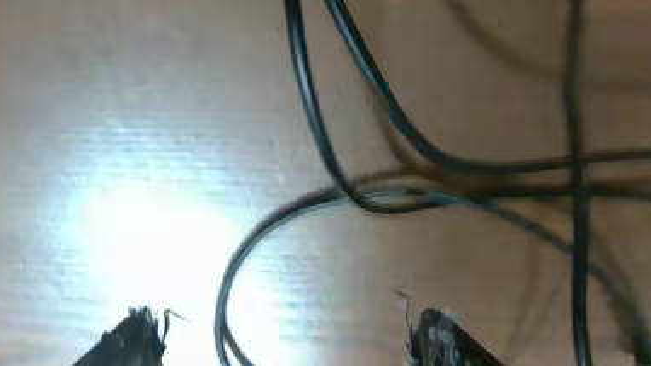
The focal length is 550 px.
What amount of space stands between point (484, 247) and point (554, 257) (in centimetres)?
3.5

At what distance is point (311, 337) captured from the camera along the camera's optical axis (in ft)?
0.917

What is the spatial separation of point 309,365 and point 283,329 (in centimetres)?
2.6

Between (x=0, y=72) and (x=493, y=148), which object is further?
(x=493, y=148)

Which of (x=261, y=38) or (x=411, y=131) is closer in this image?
(x=261, y=38)

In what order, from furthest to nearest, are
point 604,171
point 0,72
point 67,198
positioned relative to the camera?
point 604,171 → point 67,198 → point 0,72

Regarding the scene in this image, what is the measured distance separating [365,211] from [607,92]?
115 mm

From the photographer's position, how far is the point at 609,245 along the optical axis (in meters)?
0.276

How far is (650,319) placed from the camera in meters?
0.295

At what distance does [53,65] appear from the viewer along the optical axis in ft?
0.716

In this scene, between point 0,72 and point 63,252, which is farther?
point 63,252

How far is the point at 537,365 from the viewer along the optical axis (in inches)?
11.79

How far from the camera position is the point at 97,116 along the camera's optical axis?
0.748 ft

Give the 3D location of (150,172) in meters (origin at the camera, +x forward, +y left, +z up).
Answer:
(0.240, 0.078, 0.005)

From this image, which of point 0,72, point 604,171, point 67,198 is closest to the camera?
point 0,72

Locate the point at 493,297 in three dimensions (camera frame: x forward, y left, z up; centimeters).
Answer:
(28.1, -8.1, -5.6)

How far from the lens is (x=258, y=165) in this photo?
24.4cm

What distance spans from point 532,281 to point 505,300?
16mm

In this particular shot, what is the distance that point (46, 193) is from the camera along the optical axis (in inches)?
9.37

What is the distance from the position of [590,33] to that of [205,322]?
8.51 inches

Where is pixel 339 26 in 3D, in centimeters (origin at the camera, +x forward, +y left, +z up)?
(22.5, -0.5, 6.4)

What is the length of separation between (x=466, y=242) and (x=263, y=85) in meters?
0.120

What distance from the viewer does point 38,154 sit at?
9.11 inches
